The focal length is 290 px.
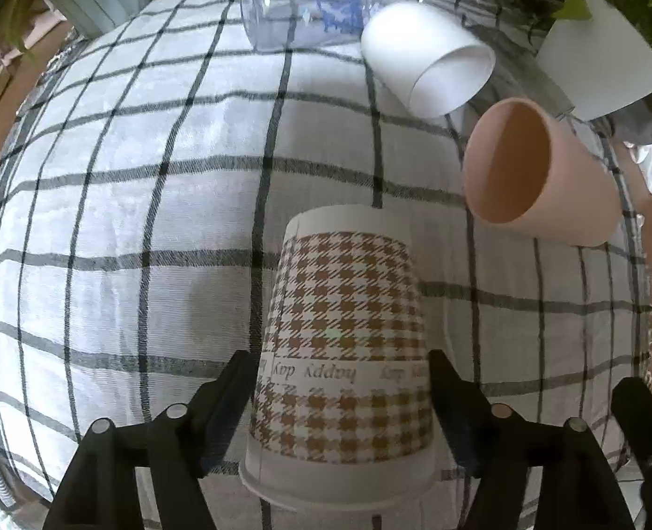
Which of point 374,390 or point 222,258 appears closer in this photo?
point 374,390

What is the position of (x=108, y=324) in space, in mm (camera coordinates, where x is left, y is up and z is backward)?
(116, -29, -119)

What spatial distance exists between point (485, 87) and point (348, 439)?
0.263 m

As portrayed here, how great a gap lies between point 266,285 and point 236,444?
0.265 ft

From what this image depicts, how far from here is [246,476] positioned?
67 millimetres

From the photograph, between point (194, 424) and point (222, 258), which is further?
point (222, 258)

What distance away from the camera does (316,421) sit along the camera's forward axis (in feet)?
0.215

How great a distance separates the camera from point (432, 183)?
0.504ft

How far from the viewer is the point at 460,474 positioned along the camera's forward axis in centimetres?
12.1

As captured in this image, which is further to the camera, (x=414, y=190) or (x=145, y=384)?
(x=414, y=190)

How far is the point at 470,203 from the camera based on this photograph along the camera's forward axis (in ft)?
0.488

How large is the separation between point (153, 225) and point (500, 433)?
17.1 centimetres

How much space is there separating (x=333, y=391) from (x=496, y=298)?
0.124 meters

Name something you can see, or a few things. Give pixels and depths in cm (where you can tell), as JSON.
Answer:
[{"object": "pink cup", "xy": [538, 173], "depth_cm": 12.9}, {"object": "white cup", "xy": [428, 55], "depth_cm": 11.0}, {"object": "checked cloth", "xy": [131, 195], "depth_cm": 13.3}, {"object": "clear printed glass", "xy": [309, 9]}, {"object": "paper cup", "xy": [341, 351], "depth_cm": 7.3}]

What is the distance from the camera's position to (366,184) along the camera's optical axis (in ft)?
0.486

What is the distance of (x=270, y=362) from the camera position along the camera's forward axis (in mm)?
81

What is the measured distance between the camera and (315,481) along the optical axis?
58 millimetres

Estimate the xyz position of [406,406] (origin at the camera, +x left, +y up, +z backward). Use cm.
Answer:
(-2.2, -3.9, -7.0)
